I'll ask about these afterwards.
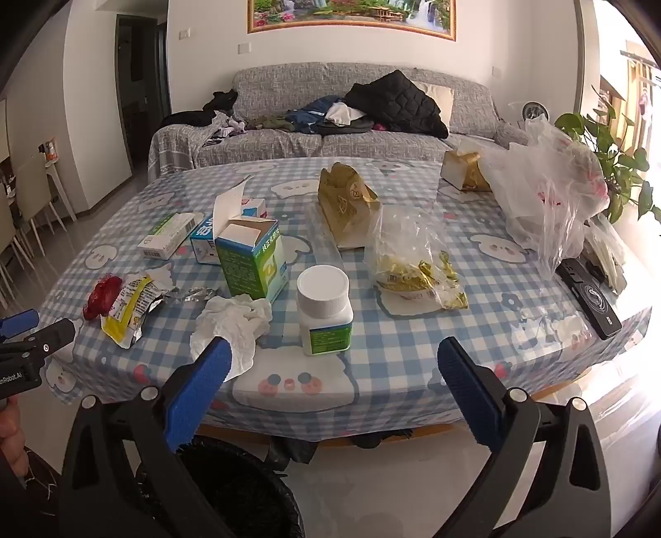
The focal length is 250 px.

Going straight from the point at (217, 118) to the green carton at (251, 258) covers 1.488 metres.
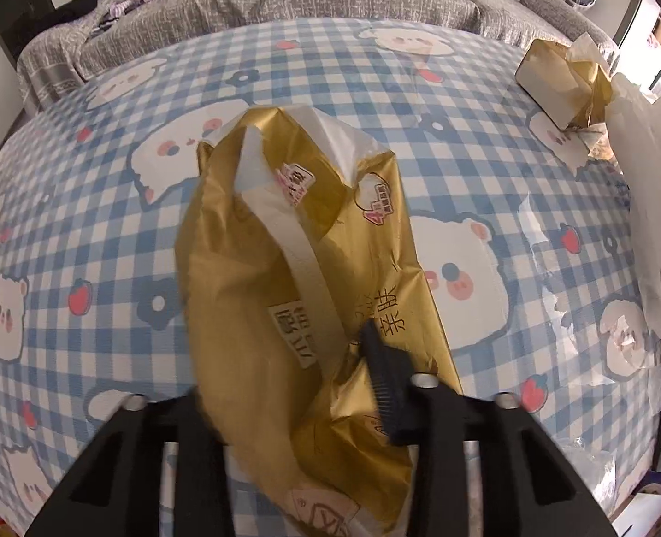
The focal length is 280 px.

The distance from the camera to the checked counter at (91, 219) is 0.147 metres.
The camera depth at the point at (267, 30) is 0.231 metres.
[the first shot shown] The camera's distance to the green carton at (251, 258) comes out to 0.199 metres.
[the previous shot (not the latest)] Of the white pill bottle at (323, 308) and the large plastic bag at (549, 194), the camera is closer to the white pill bottle.
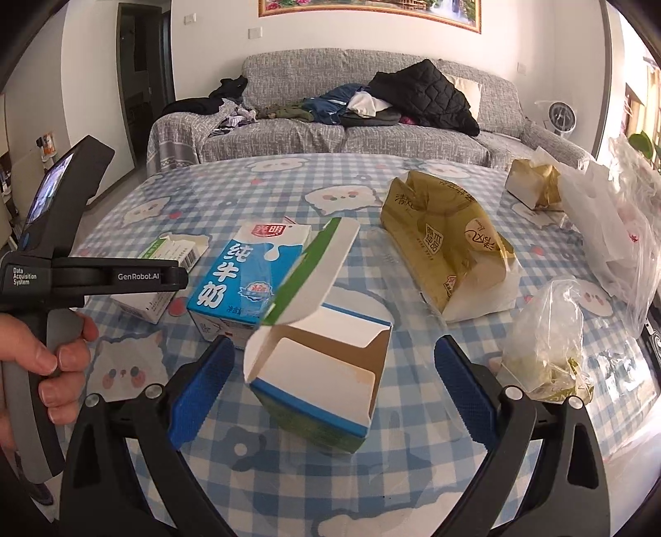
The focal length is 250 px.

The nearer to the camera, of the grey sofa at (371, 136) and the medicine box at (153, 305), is the medicine box.
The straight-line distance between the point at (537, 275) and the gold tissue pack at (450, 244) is 0.149 metres.
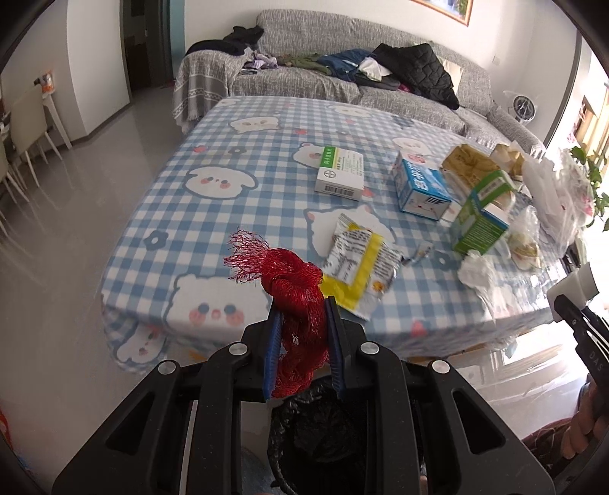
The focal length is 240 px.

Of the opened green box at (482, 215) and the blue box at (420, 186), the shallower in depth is the opened green box.
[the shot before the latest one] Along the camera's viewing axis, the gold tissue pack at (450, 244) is 0.197 metres out.
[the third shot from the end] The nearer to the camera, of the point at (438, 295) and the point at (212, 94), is the point at (438, 295).
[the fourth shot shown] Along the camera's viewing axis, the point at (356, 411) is 0.480 metres out.
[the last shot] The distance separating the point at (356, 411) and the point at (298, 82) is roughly 1.270 metres.
